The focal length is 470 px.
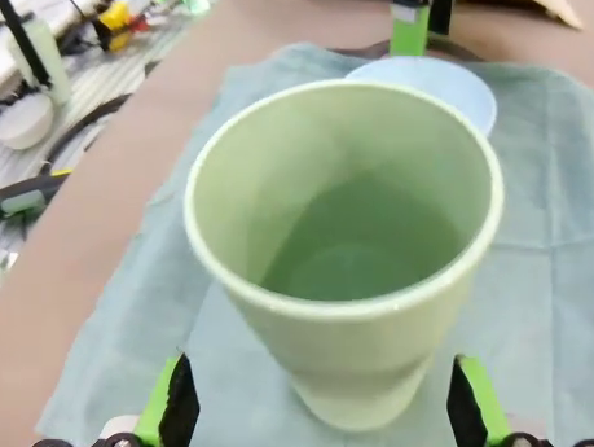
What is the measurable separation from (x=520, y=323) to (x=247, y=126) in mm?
204

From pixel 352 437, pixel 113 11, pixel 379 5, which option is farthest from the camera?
pixel 113 11

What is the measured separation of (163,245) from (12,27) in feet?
1.808

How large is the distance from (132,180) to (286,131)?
10.71 inches

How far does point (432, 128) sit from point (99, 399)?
22.6cm

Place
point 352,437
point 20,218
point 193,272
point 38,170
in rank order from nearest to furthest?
point 352,437
point 193,272
point 20,218
point 38,170

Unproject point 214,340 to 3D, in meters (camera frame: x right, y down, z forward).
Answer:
(-0.051, 0.070, 0.277)

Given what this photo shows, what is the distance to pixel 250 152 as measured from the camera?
15.0 cm

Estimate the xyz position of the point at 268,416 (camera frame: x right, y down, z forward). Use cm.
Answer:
(-1.6, 10.6, 24.3)

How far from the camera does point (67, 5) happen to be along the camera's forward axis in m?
0.999

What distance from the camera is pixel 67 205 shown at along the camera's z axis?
0.386 metres

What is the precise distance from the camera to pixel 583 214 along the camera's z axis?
28.2 centimetres

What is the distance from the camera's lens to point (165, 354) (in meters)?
0.272

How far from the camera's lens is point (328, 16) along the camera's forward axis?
53.4 cm

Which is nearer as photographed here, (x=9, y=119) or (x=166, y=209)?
(x=166, y=209)

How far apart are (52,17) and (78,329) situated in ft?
3.240

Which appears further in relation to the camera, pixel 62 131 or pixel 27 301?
pixel 62 131

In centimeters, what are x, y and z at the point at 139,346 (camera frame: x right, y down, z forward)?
(-9.6, 7.4, 26.8)

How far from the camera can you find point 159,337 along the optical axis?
276 mm

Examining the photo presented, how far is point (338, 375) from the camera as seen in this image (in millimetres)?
136

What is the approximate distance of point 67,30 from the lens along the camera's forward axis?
0.950 m

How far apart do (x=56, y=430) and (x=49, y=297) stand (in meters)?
0.109
